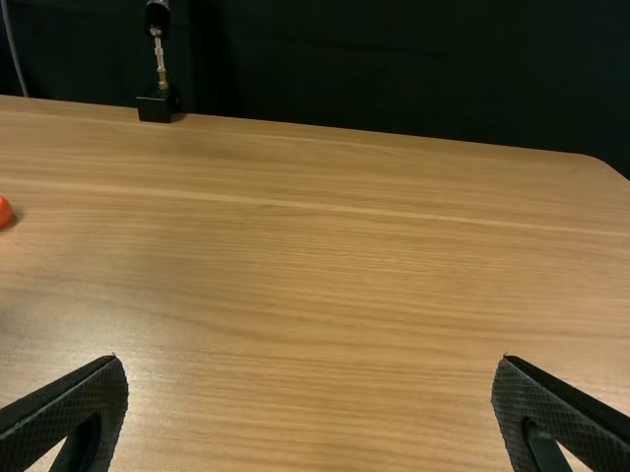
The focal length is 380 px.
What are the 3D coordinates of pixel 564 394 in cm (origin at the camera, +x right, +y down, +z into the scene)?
(4.6, 2.9, 7.1)

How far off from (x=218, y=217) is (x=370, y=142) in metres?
0.29

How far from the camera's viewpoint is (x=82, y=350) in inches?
9.77

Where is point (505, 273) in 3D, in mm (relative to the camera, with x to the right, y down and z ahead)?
(178, 35, 360)

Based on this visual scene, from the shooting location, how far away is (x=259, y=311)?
0.29 meters

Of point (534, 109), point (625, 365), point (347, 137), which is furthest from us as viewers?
point (534, 109)

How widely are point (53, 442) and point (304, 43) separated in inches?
26.90

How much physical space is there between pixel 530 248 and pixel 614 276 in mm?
78

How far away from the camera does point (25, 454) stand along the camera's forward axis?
6.3cm

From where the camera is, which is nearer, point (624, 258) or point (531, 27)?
point (624, 258)

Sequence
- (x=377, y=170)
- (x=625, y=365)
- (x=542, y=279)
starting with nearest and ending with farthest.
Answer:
(x=625, y=365) < (x=542, y=279) < (x=377, y=170)

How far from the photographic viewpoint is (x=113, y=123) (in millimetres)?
534

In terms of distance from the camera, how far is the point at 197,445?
0.21m

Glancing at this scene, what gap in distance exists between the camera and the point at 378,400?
243mm

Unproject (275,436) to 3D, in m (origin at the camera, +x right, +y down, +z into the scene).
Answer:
(-0.023, 0.115, 0.218)

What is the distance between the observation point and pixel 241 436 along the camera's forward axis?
21.6 cm

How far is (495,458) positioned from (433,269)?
164 mm

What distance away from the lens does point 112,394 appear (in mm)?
89

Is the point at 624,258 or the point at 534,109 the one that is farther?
the point at 534,109

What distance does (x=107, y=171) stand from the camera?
0.43m

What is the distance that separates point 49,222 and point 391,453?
34.8cm

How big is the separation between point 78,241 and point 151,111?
0.934 ft

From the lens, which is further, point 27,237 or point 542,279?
point 542,279
